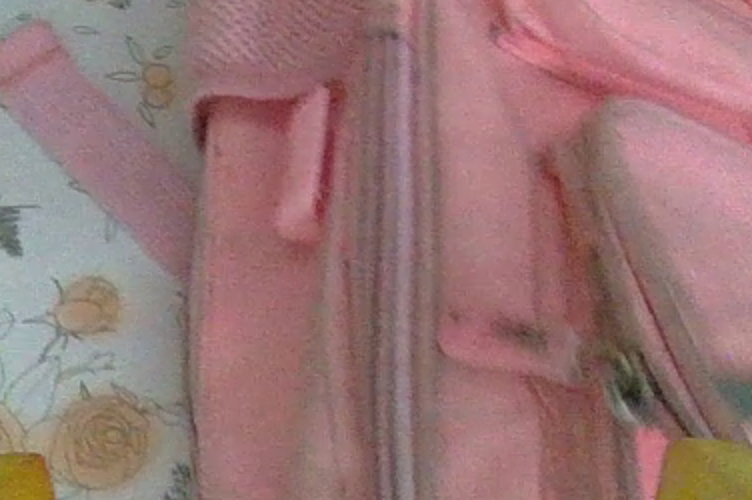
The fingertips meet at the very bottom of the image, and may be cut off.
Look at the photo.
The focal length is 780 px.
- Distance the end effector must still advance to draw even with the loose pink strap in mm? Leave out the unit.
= 166
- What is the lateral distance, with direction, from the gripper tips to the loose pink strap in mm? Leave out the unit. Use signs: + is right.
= -85
